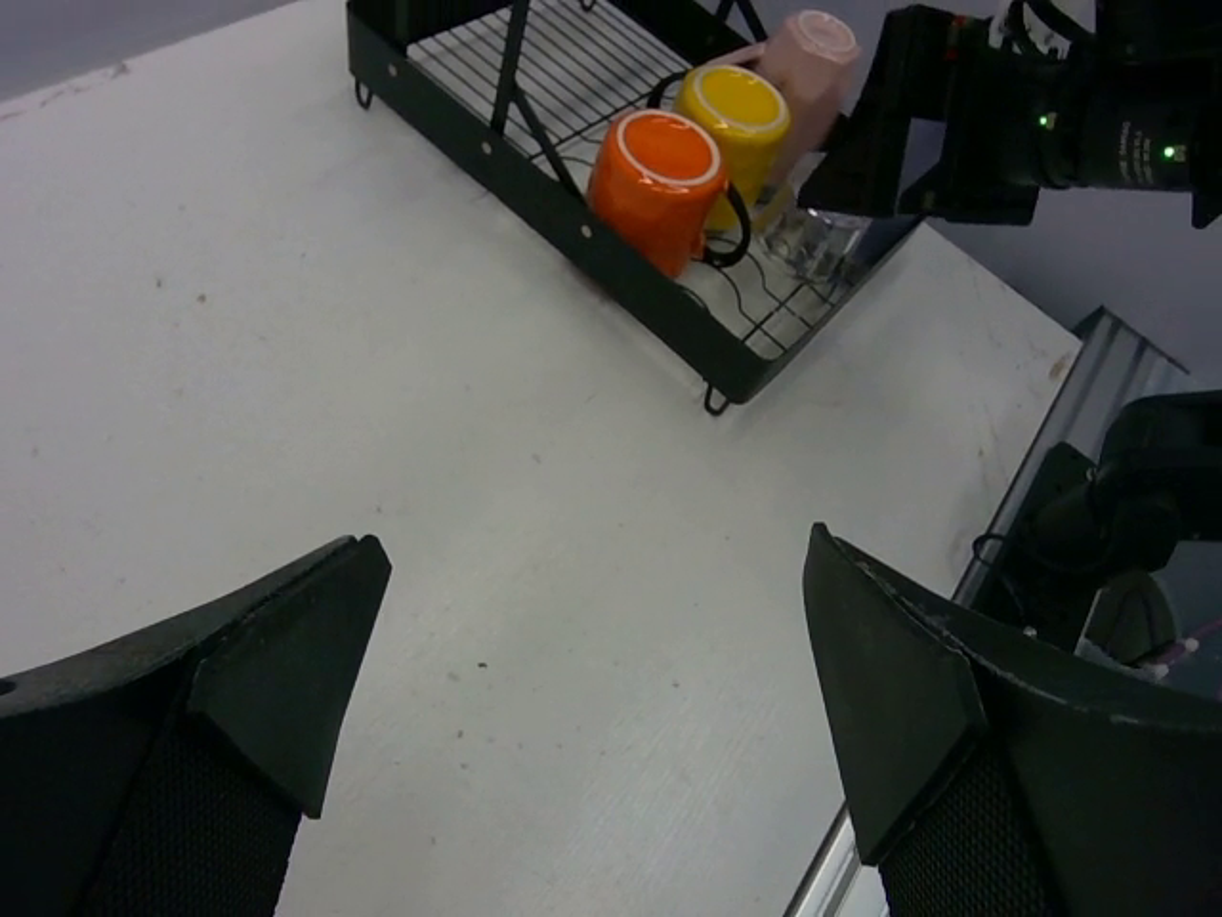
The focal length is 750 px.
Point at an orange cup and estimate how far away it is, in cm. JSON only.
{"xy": [659, 180], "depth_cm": 45.8}
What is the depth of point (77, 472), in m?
0.392
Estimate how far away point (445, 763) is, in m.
0.375
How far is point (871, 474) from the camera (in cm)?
53.8
